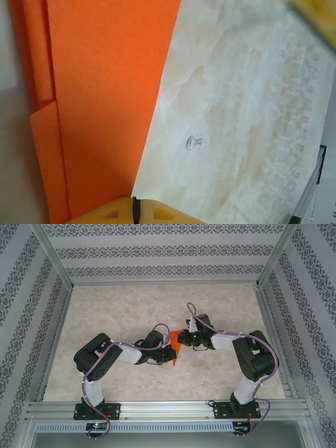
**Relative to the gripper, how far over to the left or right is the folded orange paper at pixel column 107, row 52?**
left: 7 mm

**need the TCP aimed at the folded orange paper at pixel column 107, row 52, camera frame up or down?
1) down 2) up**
2)

